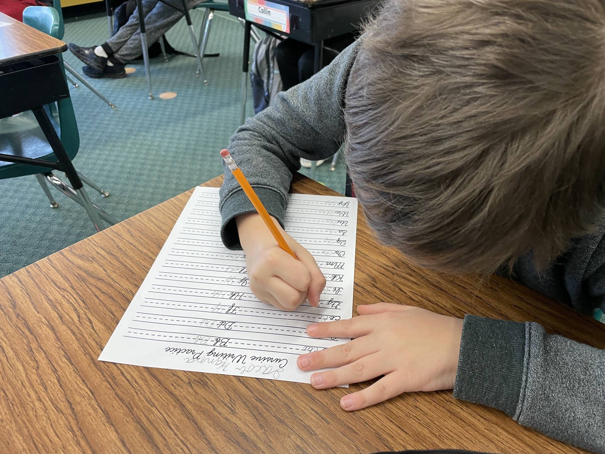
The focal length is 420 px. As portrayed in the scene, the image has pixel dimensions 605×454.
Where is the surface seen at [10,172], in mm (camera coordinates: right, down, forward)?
(-731, -136, 1062)

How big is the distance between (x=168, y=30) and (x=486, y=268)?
3331 millimetres

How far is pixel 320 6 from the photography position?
127cm

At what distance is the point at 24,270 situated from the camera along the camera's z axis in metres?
0.54

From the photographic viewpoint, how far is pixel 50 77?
0.98m

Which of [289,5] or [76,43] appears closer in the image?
[289,5]

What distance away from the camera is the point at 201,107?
2.48 m

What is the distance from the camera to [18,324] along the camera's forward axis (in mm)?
472

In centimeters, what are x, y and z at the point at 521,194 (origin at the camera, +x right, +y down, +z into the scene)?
(17, -2, 33)

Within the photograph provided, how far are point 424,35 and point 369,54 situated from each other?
6 cm

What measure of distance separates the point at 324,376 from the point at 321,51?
1.22m

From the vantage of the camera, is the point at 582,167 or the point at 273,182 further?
the point at 273,182

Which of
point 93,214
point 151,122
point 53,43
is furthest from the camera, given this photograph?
point 151,122

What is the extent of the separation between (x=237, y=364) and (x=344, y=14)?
124cm

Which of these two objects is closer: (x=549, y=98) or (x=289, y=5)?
(x=549, y=98)

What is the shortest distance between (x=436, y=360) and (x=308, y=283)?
16cm

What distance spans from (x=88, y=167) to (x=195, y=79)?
1170 mm

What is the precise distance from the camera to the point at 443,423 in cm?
39

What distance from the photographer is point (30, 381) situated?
16.4 inches

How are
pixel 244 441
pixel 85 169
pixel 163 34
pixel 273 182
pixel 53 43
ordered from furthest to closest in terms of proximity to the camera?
pixel 163 34 > pixel 85 169 > pixel 53 43 > pixel 273 182 > pixel 244 441

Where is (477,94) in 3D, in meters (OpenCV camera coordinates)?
(0.13, -0.10, 0.32)

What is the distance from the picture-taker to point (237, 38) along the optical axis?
3459 millimetres

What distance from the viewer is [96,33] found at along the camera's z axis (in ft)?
11.3
